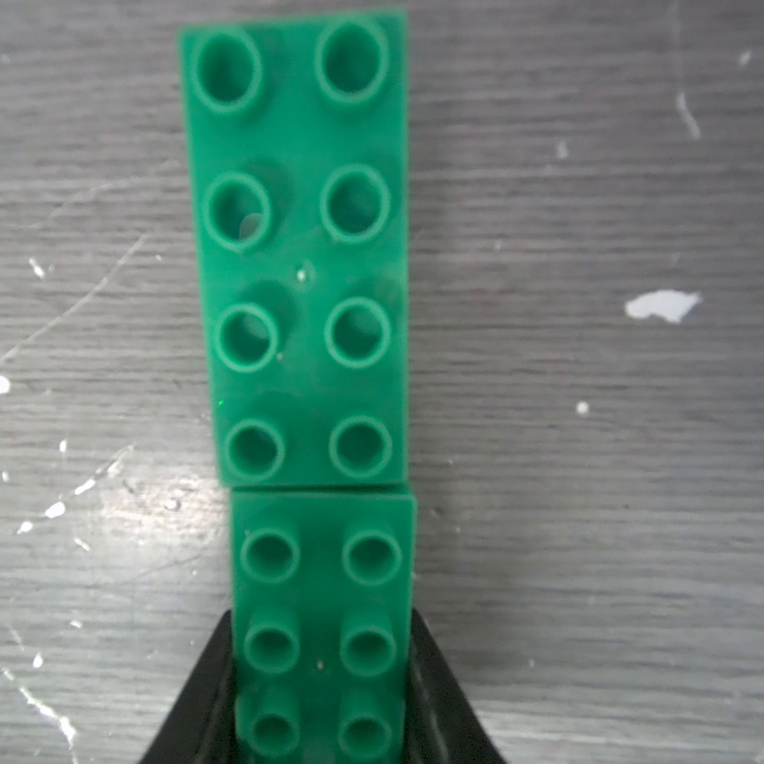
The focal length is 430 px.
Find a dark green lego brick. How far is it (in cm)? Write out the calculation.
Location: (323, 547)
Edges: (233, 627), (409, 625)
Size in the image = sqrt((409 - 233)^2 + (627 - 625)^2) = 176 px
Real size ≈ 2.9 cm
Distance from the camera = focal length * real size / size in the image = 430 * 2.9 / 176 = 7.1 cm
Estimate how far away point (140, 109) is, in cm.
7.8
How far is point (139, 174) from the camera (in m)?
0.080
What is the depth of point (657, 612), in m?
0.091
